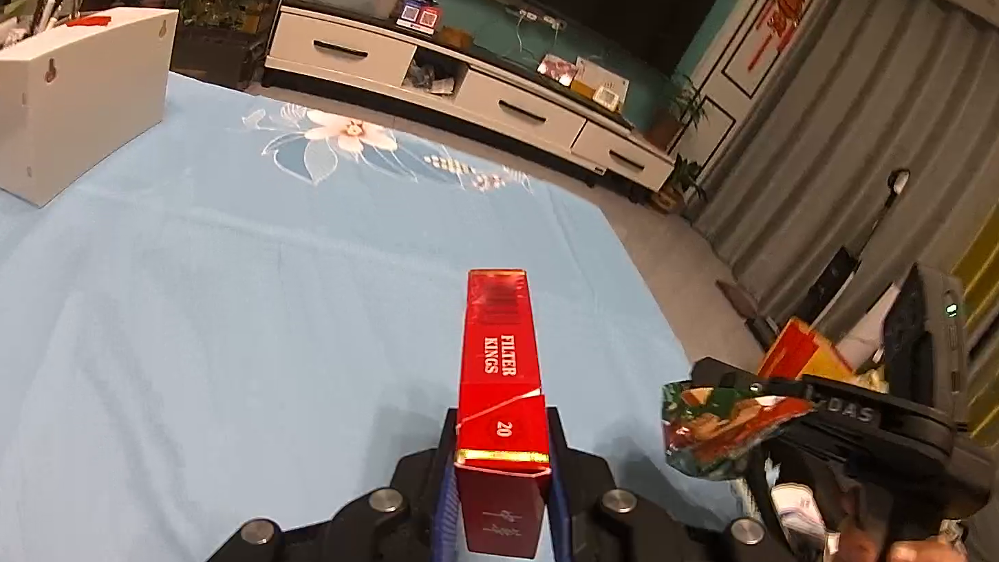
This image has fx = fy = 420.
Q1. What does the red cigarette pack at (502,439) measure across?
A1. 0.9 in

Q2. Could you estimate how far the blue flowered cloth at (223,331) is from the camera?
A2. 7.6 in

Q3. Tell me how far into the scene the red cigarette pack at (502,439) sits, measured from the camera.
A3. 3.9 in

